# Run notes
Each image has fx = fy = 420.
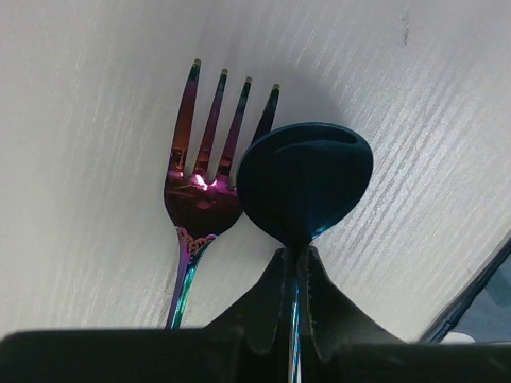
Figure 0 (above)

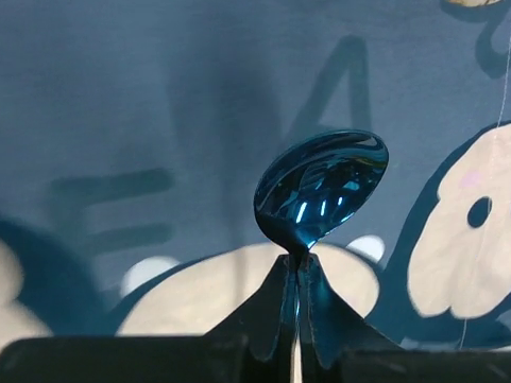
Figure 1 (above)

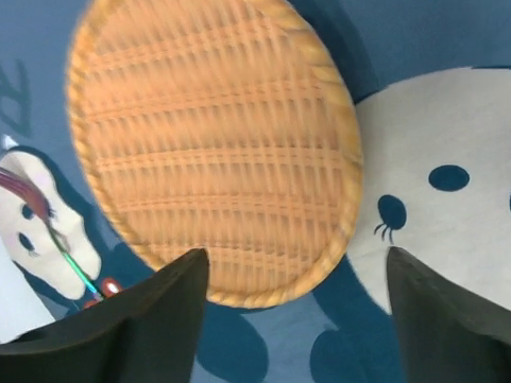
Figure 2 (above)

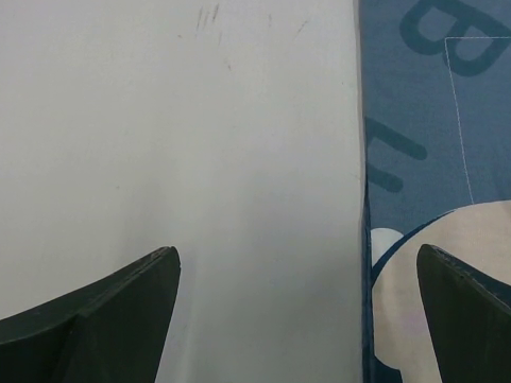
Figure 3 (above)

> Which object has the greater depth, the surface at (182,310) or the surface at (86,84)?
The more distant is the surface at (86,84).
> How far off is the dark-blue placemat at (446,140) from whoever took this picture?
It's about 7.8in away.
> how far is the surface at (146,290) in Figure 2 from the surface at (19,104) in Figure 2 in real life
Estimated: 10.4in.
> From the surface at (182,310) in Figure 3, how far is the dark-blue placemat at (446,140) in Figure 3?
The distance is about 5.8in.
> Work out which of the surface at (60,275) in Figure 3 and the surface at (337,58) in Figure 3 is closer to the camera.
Going with the surface at (60,275) in Figure 3.
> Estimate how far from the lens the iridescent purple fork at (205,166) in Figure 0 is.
Its depth is about 5.1in.
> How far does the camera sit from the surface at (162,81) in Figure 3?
Depth: 9.0in.
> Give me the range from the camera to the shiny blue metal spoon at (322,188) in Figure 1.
About 4.9in.
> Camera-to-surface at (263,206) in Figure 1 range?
Roughly 5.0in from the viewpoint.
